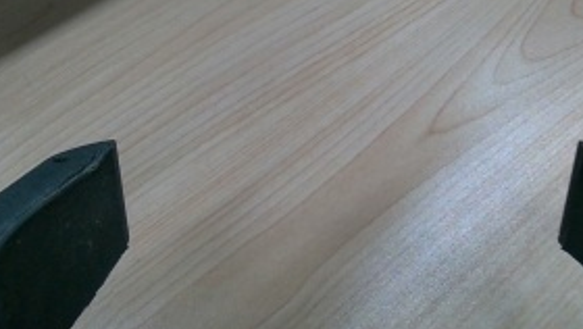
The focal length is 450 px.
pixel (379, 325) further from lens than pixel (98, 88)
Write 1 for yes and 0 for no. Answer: 0
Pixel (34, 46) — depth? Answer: Its depth is about 23.5 cm.
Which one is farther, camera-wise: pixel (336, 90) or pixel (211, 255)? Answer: The more distant is pixel (336, 90).
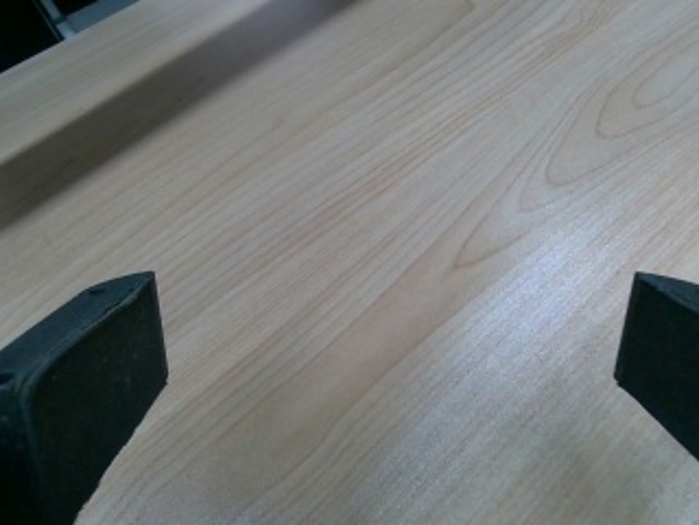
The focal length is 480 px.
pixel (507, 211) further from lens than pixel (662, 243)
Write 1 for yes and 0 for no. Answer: 1
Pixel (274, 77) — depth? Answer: Its depth is about 27.3 cm.
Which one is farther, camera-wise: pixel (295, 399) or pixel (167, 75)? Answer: The more distant is pixel (167, 75).
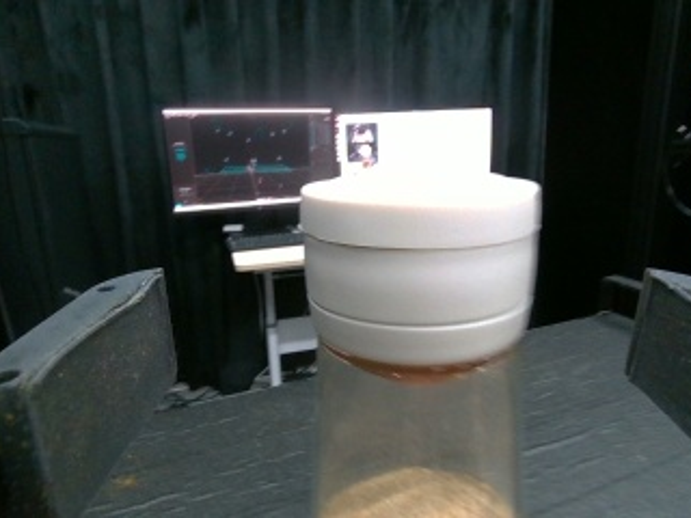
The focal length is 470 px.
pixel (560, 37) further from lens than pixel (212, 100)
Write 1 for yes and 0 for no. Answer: 0
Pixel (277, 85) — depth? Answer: Its depth is about 212.8 cm.
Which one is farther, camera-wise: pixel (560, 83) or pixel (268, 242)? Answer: The more distant is pixel (268, 242).
